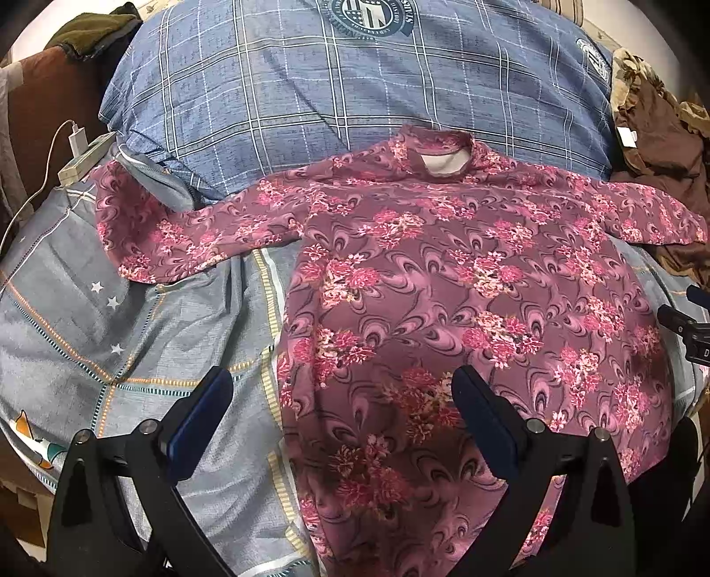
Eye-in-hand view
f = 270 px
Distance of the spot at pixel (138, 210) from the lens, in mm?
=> 274
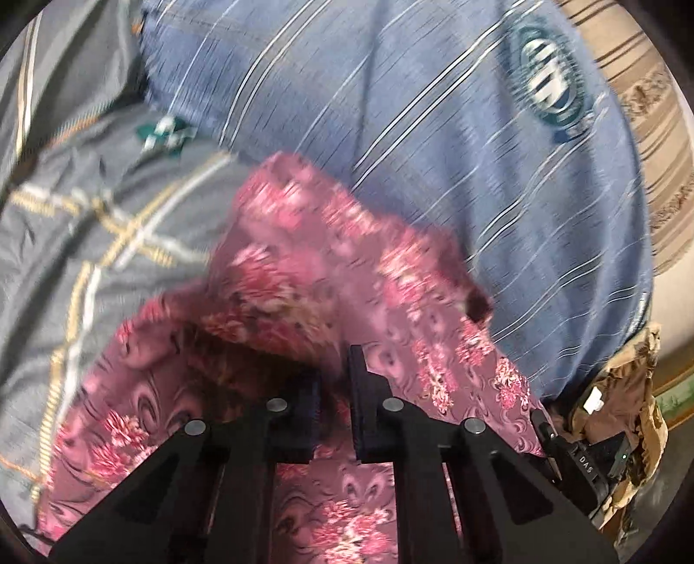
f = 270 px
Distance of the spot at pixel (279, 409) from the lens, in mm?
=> 73
